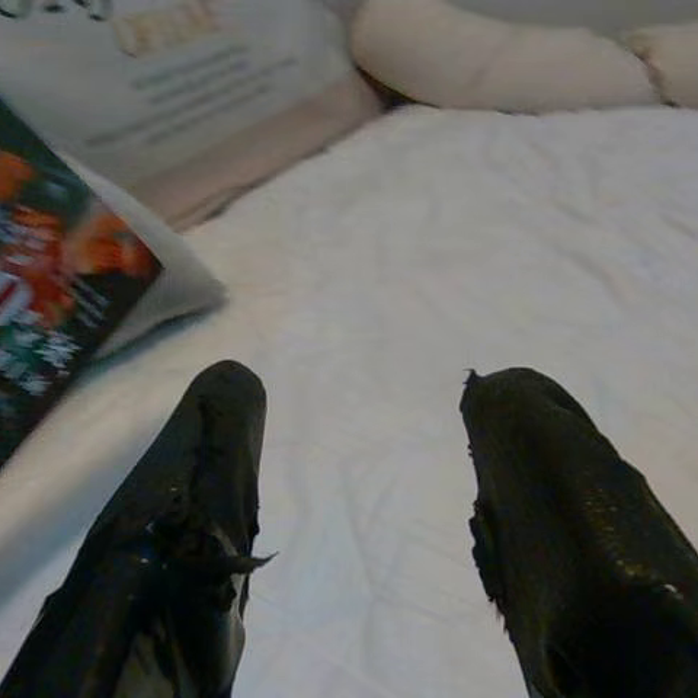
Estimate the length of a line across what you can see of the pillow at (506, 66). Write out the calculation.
Actual span ~ 49.2 cm
Edges: (352, 35), (654, 96)
Span in pixels = sqrt((654 - 352)**2 + (96 - 35)**2) = 308 px
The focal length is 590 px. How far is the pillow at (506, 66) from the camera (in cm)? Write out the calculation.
Depth = focal length * actual span / span in pixels = 590 * 49.2 / 308 = 94.2 cm
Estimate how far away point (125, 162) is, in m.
0.69
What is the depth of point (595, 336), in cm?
44.1
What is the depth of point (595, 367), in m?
0.41
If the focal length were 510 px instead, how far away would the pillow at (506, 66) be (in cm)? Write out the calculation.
Depth = focal length * actual span / span in pixels = 510 * 49.2 / 308 = 81.5 cm
